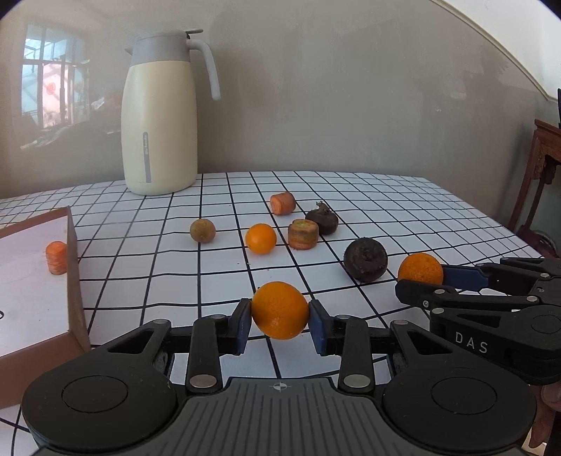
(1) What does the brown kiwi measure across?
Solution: 0.028 m.
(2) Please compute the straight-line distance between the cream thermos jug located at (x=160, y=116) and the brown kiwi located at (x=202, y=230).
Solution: 0.208 m.
